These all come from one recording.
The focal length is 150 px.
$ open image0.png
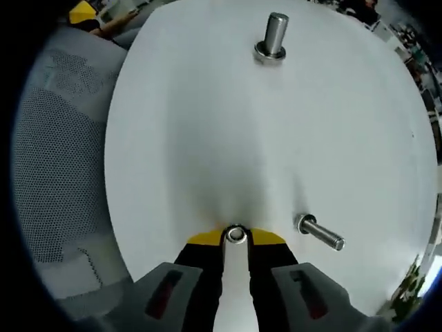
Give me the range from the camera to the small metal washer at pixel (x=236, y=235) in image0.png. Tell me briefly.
Around 4.8 inches.
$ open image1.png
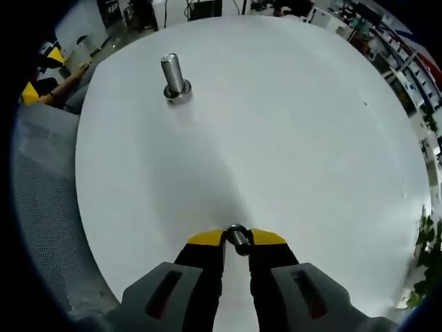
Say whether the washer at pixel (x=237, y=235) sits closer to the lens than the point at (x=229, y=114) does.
Yep
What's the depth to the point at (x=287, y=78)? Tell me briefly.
It's roughly 7.8 inches from the lens.
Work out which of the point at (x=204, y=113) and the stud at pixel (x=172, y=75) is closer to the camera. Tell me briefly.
The stud at pixel (x=172, y=75), by the look of it.
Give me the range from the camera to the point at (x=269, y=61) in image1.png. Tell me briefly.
It's roughly 8.3 inches from the lens.
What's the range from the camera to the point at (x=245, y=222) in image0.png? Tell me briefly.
That's 4.9 inches.
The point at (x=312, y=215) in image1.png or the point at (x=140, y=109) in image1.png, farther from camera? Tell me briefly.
The point at (x=140, y=109) in image1.png lies farther out.
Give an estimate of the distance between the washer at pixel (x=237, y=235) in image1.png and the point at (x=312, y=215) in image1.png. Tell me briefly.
About 3.5 inches, straight-line.
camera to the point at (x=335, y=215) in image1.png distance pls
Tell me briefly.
Roughly 5.5 inches.
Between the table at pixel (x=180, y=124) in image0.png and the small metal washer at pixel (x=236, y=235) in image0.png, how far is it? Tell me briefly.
Somewhere around 4.6 inches.
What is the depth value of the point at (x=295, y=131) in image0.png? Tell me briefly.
About 5.1 inches.
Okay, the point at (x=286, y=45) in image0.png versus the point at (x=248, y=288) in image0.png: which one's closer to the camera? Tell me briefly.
The closer one is the point at (x=248, y=288) in image0.png.
